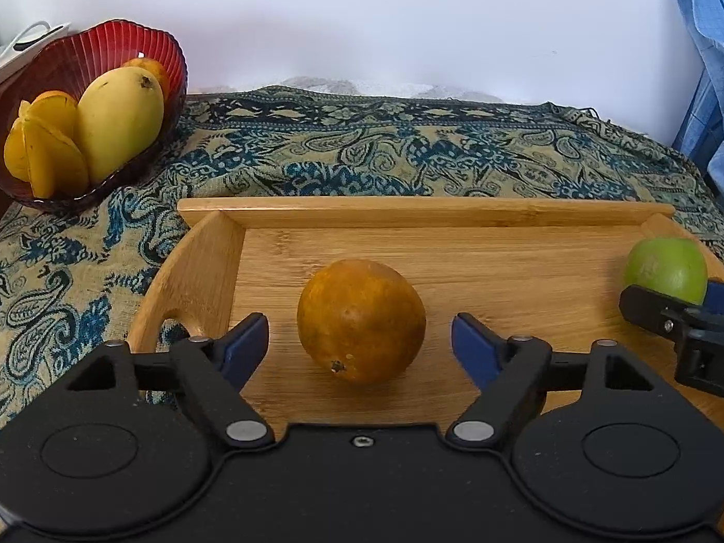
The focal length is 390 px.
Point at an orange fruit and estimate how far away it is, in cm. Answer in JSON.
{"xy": [359, 313], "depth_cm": 12.7}
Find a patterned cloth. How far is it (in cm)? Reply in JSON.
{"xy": [54, 285], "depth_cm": 19.7}
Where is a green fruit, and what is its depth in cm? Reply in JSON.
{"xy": [671, 266], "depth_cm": 15.5}
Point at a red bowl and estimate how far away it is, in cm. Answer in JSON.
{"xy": [68, 65], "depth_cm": 29.9}
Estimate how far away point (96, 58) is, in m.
0.311
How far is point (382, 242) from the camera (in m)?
0.228
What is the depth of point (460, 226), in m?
0.240
